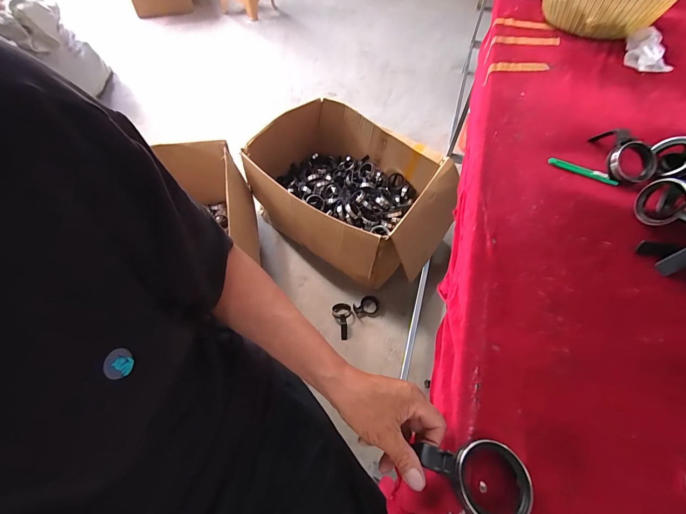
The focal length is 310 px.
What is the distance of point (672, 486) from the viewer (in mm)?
324

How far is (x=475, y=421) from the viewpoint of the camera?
1.148 feet

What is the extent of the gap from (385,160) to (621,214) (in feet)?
2.966

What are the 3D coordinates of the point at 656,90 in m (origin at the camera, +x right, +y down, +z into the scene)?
(0.722, -0.384, 0.719)

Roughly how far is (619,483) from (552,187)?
1.417 ft

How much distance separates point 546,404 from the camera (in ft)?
1.204

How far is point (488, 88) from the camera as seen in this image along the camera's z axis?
77.2 centimetres

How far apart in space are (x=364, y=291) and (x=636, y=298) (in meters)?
0.846

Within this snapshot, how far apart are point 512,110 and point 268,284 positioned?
0.663 metres

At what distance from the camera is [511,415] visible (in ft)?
1.172

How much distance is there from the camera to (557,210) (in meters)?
0.523

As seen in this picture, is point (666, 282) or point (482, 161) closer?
point (666, 282)

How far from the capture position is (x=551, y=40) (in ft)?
2.781

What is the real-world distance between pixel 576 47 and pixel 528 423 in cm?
98.9

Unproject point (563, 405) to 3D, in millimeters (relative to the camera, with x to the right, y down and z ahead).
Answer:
(263, 178, 367)

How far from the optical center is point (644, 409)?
0.365 m

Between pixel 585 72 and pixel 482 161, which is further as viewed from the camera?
pixel 585 72

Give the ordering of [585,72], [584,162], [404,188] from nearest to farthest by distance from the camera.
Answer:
[584,162] → [585,72] → [404,188]

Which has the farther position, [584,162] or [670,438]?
[584,162]

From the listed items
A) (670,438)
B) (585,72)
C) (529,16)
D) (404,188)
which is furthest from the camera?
(404,188)

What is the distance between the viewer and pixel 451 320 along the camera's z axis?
1.534 feet

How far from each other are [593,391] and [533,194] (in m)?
0.320

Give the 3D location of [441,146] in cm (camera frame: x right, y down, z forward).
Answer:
(57.4, -64.5, 180.2)
